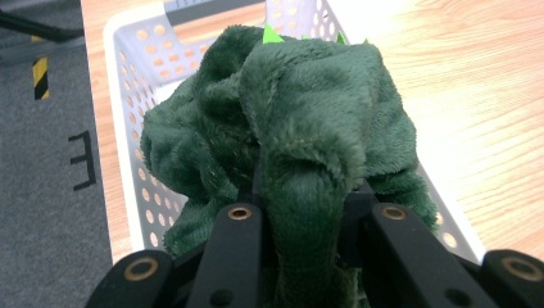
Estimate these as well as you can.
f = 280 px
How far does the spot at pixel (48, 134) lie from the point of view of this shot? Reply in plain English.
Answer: Close to 94.4 centimetres.
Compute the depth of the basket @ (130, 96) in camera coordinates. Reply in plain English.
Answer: It's roughly 19.9 centimetres from the lens.
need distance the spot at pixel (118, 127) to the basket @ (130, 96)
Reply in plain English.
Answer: It comes to 3.6 centimetres.
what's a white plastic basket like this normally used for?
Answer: it's normally used for holding and organizing small items.
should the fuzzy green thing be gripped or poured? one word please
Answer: gripped
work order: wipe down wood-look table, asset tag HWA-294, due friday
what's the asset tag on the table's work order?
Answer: HWA-294
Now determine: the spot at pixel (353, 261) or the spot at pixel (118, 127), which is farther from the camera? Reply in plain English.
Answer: The spot at pixel (118, 127) is more distant.
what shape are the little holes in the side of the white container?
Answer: small and round
